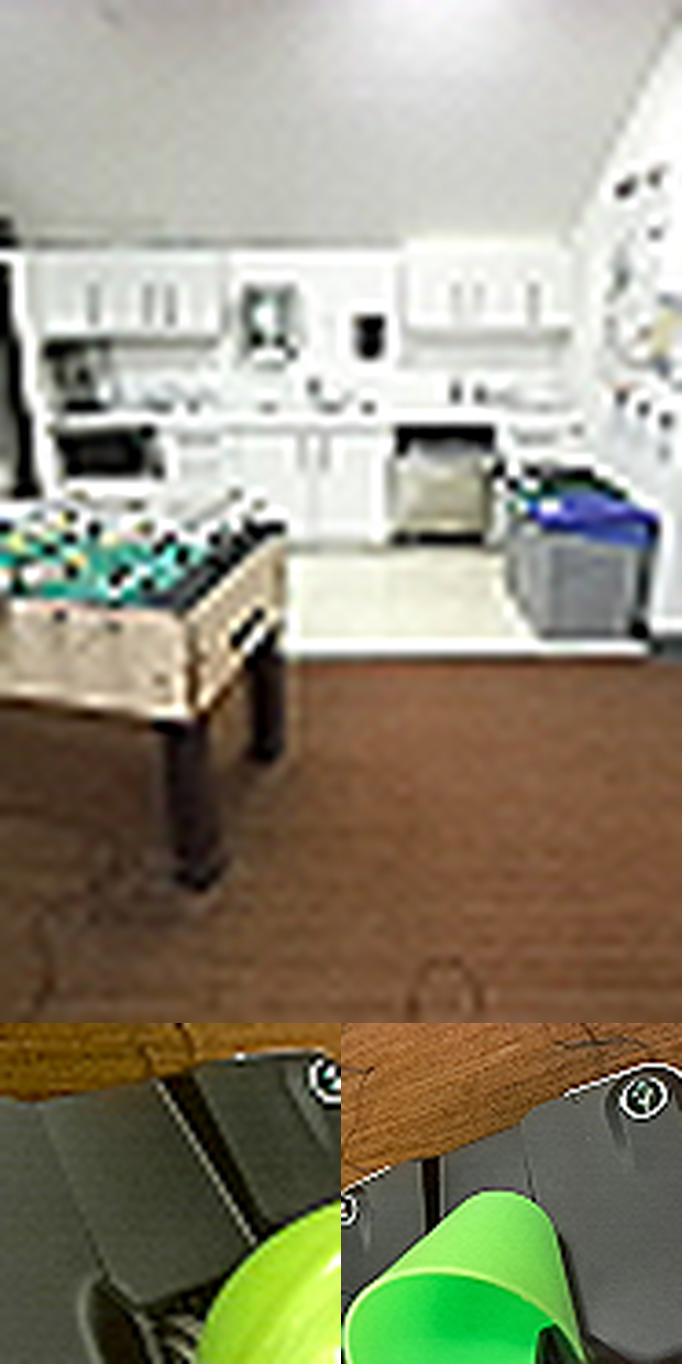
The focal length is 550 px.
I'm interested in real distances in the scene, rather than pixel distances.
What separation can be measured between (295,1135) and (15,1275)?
361 mm

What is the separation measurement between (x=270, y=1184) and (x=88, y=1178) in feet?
0.637

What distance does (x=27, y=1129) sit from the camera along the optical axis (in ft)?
1.636

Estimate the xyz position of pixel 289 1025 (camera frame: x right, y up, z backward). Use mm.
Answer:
(213, 308, -1053)

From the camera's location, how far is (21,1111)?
0.503 meters

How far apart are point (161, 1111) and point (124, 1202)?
13.3 cm

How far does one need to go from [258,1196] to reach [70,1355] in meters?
0.262

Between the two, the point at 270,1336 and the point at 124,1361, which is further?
the point at 124,1361

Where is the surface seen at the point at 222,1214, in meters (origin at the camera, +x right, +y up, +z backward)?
(0.052, -0.022, -0.590)

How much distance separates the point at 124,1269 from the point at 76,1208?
77 millimetres

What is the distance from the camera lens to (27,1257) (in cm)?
45.2

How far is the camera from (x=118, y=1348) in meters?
0.449

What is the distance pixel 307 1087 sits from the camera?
680 millimetres

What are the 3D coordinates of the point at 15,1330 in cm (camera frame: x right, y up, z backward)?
(-12.3, -10.9, -42.7)

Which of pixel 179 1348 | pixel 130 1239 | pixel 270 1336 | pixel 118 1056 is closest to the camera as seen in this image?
pixel 270 1336

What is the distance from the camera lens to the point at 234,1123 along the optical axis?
615 millimetres

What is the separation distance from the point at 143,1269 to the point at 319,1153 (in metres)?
0.259

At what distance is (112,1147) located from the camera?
578 millimetres

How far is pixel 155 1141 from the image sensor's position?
60.5cm

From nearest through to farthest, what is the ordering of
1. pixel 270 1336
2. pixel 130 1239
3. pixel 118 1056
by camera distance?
pixel 270 1336
pixel 130 1239
pixel 118 1056

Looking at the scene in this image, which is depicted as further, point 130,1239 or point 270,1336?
point 130,1239

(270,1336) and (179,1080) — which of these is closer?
(270,1336)

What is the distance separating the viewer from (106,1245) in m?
0.522
